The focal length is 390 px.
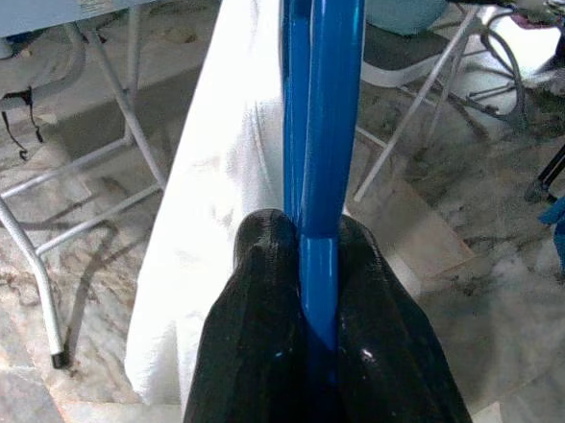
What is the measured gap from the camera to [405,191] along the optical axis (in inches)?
51.41

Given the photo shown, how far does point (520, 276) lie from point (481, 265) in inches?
4.21

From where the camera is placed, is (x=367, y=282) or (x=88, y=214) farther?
(x=88, y=214)

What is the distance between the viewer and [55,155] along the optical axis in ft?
4.051

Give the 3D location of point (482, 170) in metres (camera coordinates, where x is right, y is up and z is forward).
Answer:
(0.716, 0.149, 1.406)

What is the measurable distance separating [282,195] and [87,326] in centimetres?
93.1

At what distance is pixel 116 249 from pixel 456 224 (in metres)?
1.009

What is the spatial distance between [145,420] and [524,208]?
1266mm

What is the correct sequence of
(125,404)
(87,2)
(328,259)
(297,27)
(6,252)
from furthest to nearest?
(6,252) → (125,404) → (87,2) → (297,27) → (328,259)

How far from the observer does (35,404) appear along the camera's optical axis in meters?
0.789

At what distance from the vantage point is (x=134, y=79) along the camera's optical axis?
905 millimetres

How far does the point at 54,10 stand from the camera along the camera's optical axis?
1.216 feet

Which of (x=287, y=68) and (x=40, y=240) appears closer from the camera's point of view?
(x=287, y=68)

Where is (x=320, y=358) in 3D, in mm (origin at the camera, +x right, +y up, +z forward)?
(6, -24, 63)

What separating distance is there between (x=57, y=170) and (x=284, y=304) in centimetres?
118.7

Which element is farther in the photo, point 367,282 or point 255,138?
point 255,138

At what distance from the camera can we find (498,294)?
3.506ft

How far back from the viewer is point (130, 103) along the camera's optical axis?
36.50 inches

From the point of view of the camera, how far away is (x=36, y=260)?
0.850m

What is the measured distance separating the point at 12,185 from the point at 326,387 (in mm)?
1356

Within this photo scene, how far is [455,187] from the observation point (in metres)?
1.339

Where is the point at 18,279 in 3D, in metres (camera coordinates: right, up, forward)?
(-0.660, -0.171, 0.959)

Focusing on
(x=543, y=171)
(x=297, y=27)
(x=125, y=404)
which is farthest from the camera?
(x=543, y=171)
